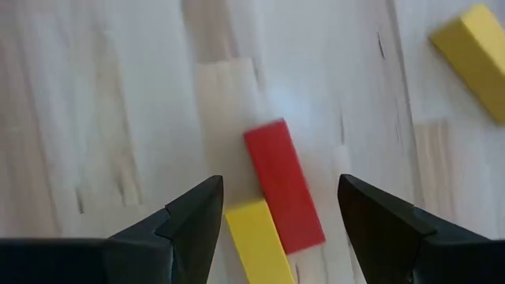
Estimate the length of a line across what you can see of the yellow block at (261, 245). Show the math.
Physical span ≈ 2.4 cm
Edges: (238, 254), (279, 239)
Span in the image = sqrt((279 - 238)^2 + (254 - 239)^2) = 44 px
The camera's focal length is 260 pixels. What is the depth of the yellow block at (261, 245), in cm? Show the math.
Distance from the camera = focal length * physical span / span in the image = 260 * 2.4 / 44 = 14.2 cm
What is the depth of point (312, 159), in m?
0.16
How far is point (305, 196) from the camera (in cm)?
14.6
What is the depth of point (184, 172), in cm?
15.4
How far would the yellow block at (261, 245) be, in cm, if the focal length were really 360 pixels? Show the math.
Distance from the camera = focal length * physical span / span in the image = 360 * 2.4 / 44 = 19.6 cm
